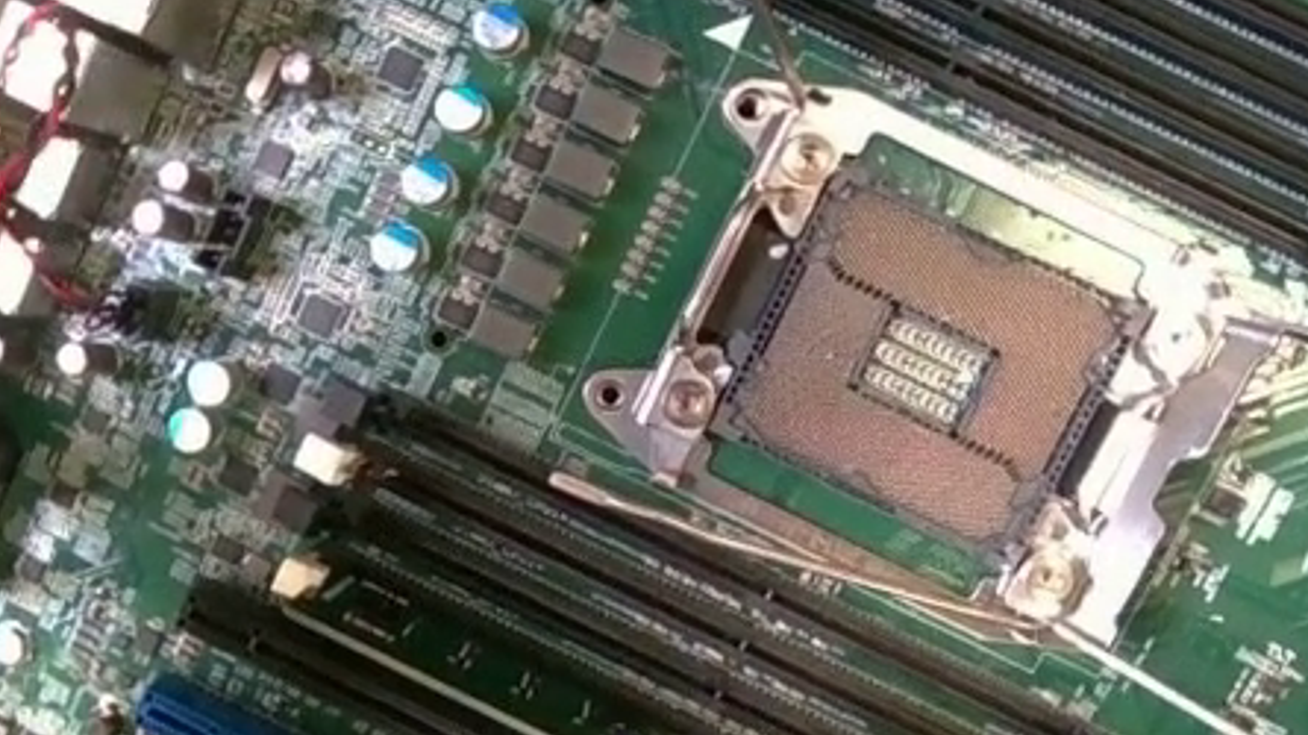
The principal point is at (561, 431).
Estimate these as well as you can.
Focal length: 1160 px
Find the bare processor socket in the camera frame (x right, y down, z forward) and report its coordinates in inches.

2.6, -0.6, 7.9

